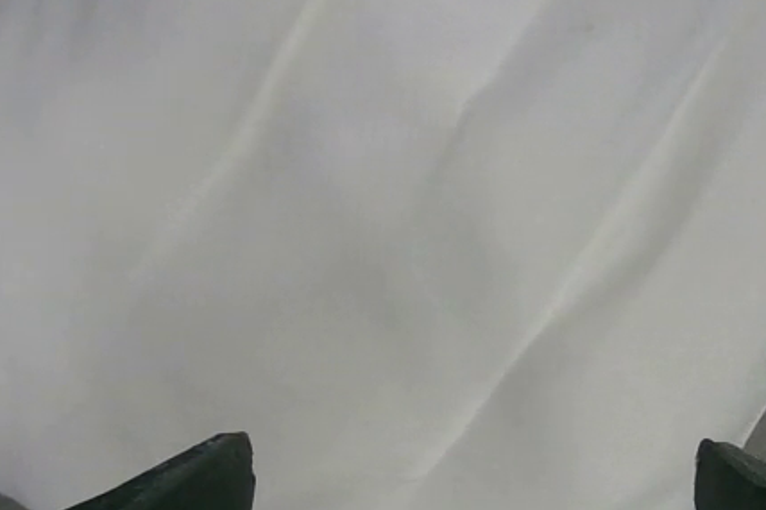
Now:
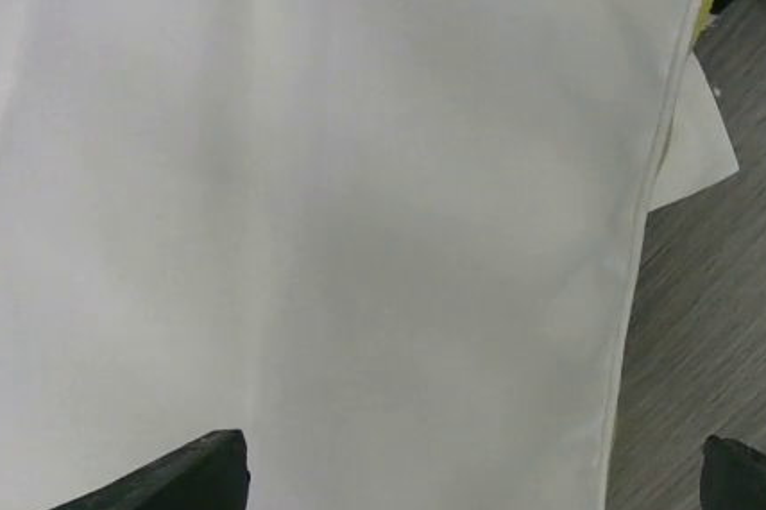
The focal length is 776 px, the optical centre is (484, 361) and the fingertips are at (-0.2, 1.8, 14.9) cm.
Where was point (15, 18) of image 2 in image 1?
[515, 39]
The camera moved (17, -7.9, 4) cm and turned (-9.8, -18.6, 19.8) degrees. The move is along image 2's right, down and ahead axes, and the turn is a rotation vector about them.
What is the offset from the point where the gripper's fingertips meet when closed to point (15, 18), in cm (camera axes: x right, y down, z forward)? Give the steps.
In image 1: (515, 39)
Lens distortion: small
Without the rotation = (515, 39) rotated by (9.8, 18.6, -19.8) degrees = (634, -185)
Parallax in x = 634 − 15 = 619 px
Pixels from centre = 634 − 484 = 150 px
Depth = (focal length × move right − pixels from centre × move ahead) / parallax = (776 × 17 − 150 × 4) / 619 = (13192 − 600) / 619 = 12592 / 619 = 20.3 cm
Right of the camera ≈ -12.4 cm
Down from the camera ≈ -9.1 cm
Offset = (right, down, depth) − fingertips = (-12.4, -9.1, 20.3) − (-0.2, 1.8, 14.9) = (-12.2, -10.9, 5.4) cm
If I closed now, would that point be between the fingertips? no
